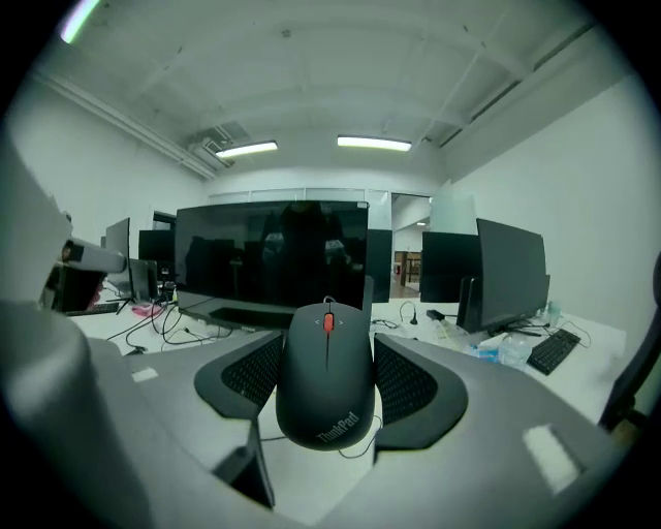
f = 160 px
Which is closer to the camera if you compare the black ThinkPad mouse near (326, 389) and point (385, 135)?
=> The black ThinkPad mouse near (326, 389).
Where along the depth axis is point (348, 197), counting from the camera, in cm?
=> Roughly 286.6 centimeters.
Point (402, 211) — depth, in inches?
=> Roughly 116.6 inches.
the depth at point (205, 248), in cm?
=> Roughly 38.1 centimeters.
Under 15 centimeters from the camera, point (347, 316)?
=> Yes.
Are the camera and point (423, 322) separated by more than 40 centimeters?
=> Yes.
